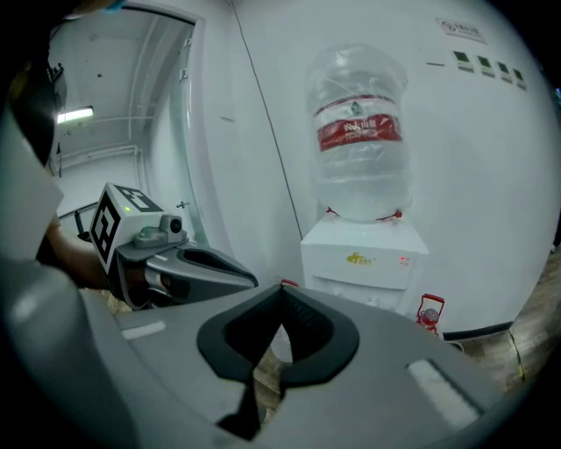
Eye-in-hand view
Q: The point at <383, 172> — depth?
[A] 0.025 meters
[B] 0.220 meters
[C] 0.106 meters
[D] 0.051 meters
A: [B]
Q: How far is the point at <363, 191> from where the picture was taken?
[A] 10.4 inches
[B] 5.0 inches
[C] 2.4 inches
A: [A]
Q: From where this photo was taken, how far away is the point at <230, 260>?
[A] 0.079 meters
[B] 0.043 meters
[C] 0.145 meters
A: [C]
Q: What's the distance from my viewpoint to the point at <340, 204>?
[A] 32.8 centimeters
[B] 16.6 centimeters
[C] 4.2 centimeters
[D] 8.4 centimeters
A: [A]
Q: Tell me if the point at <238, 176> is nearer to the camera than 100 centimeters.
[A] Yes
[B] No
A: [A]
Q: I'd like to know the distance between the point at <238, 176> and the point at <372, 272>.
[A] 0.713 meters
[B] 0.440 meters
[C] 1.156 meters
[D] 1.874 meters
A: [A]
